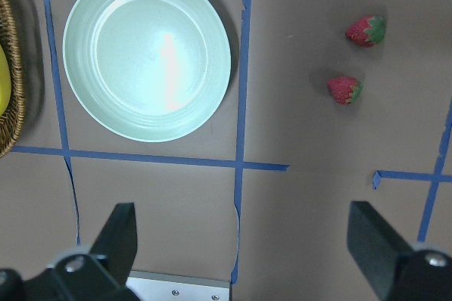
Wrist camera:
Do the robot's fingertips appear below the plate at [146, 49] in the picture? Yep
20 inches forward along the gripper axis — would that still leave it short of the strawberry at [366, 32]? Nope
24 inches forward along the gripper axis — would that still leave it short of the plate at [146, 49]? Nope
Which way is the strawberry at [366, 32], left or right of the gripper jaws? right
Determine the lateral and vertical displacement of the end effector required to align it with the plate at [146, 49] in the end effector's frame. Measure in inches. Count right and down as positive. -4, -3
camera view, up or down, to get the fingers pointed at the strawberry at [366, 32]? up
